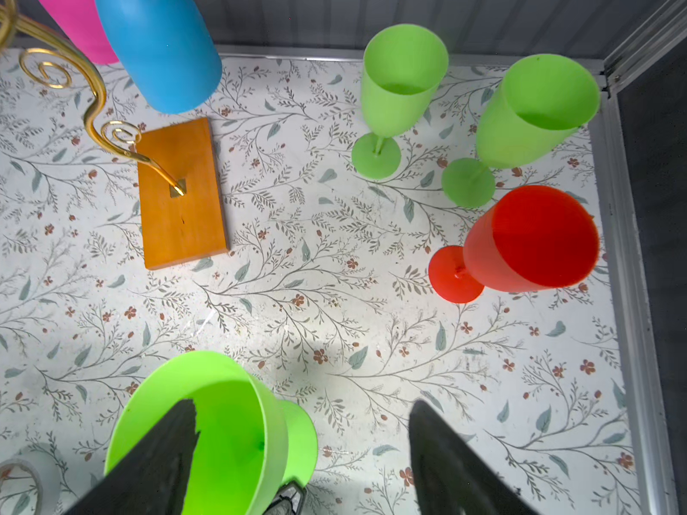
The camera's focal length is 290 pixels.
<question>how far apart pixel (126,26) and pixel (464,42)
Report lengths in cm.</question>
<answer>roughly 51.9 cm</answer>
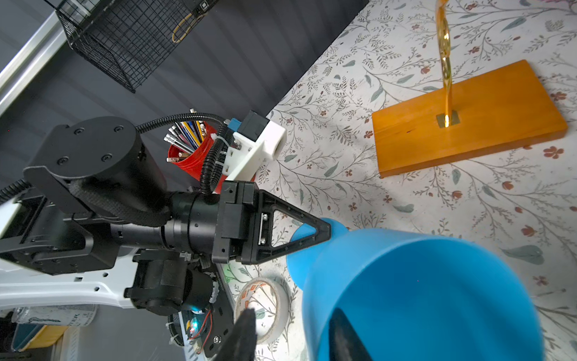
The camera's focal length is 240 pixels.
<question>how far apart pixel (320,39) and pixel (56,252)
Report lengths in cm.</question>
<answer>roughly 68.1 cm</answer>
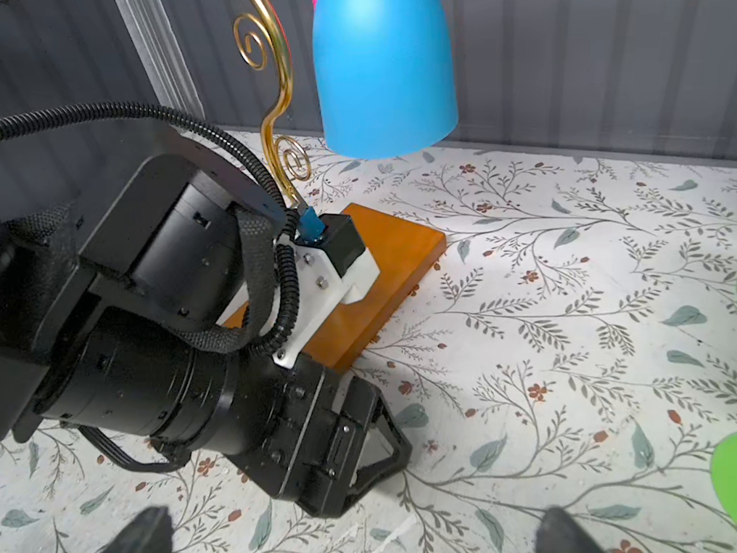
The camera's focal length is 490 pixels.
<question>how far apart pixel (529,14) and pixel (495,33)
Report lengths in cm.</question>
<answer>roughly 4.2 cm</answer>
